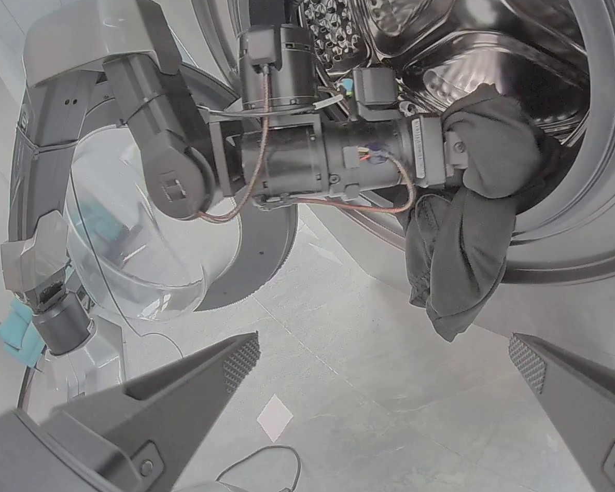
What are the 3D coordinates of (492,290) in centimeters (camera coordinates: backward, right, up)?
(-22.8, 18.1, -5.1)

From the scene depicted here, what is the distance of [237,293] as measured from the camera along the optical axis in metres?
0.486

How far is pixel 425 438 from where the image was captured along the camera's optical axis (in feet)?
1.298

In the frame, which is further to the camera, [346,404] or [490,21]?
[346,404]

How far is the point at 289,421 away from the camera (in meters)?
0.582

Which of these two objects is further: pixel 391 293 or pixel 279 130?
pixel 391 293

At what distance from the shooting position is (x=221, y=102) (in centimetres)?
29.7

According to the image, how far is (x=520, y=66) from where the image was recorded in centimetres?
26.0

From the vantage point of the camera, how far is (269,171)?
0.178 m

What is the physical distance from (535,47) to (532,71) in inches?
1.61

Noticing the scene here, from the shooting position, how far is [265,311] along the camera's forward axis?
2.790 ft

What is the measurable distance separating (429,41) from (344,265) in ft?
1.943

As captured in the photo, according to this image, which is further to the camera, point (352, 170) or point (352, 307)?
point (352, 307)

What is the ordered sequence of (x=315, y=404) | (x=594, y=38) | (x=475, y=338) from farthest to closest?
(x=315, y=404) → (x=475, y=338) → (x=594, y=38)

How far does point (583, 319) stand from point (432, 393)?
307 mm

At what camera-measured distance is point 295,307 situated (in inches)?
30.87

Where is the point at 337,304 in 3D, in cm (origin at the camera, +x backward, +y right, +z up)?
(-69.6, 7.3, -15.0)

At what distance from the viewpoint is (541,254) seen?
0.186m

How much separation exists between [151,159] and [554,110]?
519 mm

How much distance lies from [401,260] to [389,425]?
1.044 ft

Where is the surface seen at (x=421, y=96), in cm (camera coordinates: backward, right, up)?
(-44.7, 21.7, 29.8)

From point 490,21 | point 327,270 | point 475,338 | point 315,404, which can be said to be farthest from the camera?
point 327,270

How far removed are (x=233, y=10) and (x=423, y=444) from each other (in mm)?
661
